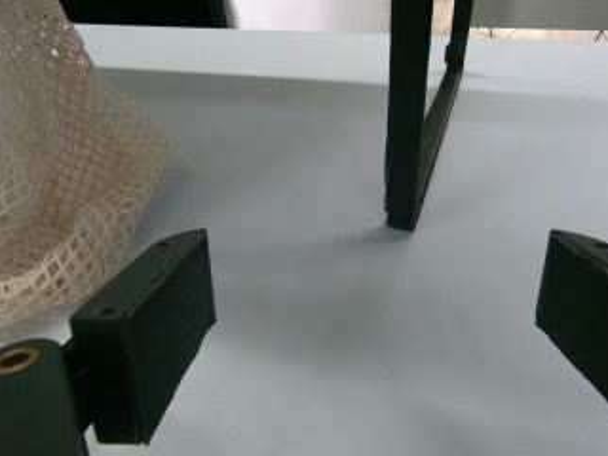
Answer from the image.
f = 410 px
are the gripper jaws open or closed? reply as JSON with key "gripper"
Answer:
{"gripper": "open"}
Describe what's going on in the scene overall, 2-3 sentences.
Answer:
The camera looks across a plain, pale surface between two dark gripper jaws, which have nothing between them. A beige net-like item sits at the left, and part of a dark frame stands on the surface toward the back.
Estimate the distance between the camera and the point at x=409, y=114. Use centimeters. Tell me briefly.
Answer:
The depth is 14.2 cm.
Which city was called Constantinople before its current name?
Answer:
Istanbul
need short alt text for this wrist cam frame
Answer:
A gripper's two dark jaws over a pale surface, with a beige mesh bag on the left and a dark frame standing behind.
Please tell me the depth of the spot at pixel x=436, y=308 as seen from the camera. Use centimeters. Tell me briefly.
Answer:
Depth: 15.0 cm.
